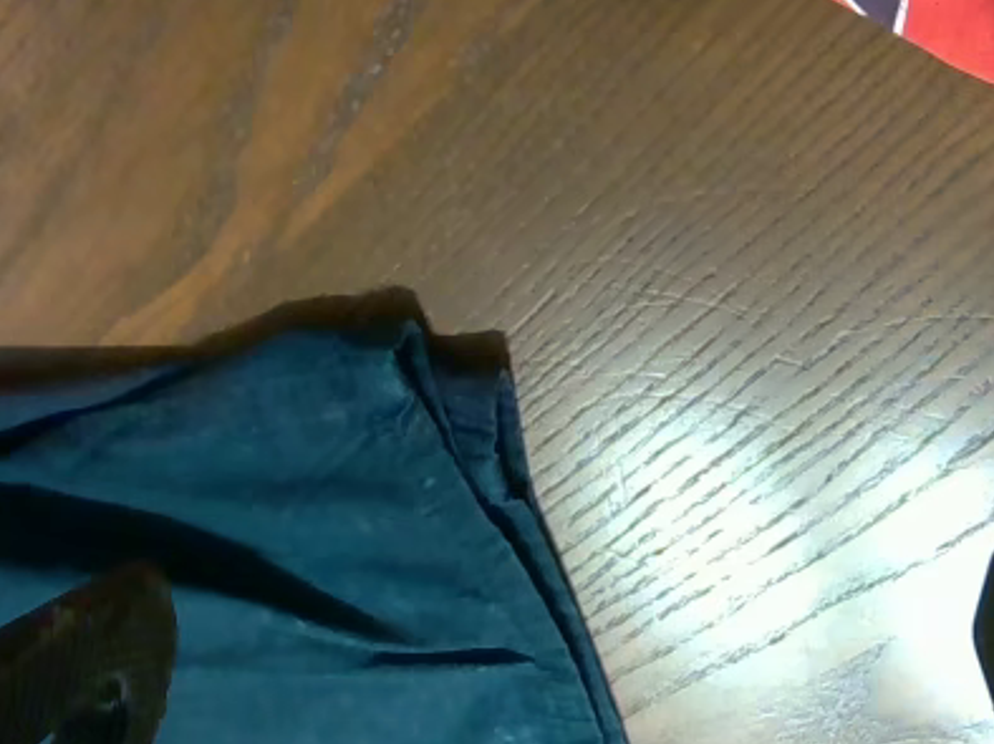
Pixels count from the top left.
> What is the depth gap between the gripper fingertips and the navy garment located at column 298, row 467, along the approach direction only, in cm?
Approximately 11.3 centimeters.
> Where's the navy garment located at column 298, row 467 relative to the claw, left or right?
Hmm, left.
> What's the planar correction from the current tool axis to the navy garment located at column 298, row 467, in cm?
Move 7.4 centimeters to the left and 5.7 centimeters down.
